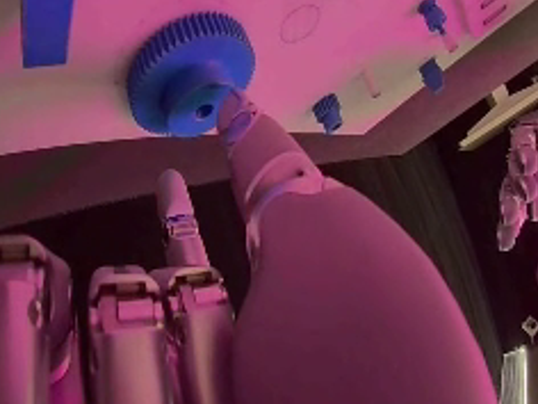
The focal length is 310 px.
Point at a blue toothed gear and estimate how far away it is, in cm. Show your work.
Pixel: (178, 78)
Edges: (143, 128), (233, 18)
Size in pixels = √((233 - 143)² + (128 - 18)²) = 142 px
True size ≈ 5.4 cm
Distance from the camera = focal length × true size / size in pixels = 310 × 5.4 / 142 = 11.8 cm
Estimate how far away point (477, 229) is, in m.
2.104
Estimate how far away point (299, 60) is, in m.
0.167
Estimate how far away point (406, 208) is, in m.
1.303
